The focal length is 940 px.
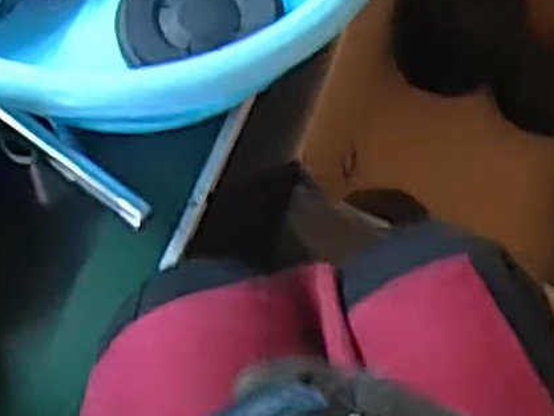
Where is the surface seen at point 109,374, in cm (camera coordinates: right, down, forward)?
(-9.7, 9.6, 55.4)

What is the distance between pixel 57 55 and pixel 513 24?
21.65 inches

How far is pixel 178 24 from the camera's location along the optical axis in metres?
0.659

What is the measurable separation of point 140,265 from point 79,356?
0.235ft

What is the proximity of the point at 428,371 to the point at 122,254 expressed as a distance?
0.743 ft

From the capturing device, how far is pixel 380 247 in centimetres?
62.0

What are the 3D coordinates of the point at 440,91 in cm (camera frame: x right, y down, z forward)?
(19.0, -13.6, 107.9)

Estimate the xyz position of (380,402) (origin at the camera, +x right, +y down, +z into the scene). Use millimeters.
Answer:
(34, 63, 307)

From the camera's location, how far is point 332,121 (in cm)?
105.9

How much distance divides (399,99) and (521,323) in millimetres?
558

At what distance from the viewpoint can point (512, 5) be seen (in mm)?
1009

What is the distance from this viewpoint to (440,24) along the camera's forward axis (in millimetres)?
1033

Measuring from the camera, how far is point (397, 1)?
3.363 ft

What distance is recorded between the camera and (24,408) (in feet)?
1.970

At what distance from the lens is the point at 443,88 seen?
1076 millimetres

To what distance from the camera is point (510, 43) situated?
1031 millimetres

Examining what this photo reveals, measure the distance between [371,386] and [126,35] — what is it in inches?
16.00
